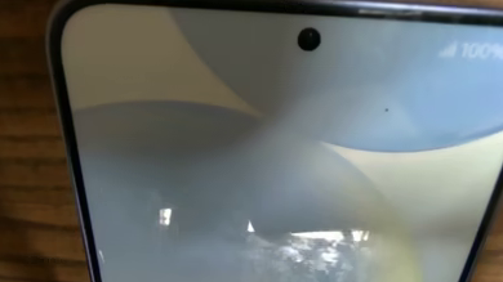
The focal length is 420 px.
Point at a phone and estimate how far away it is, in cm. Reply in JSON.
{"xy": [294, 128], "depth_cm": 7.0}
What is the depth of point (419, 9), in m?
0.06
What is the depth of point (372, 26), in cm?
6.2
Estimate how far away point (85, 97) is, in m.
0.07
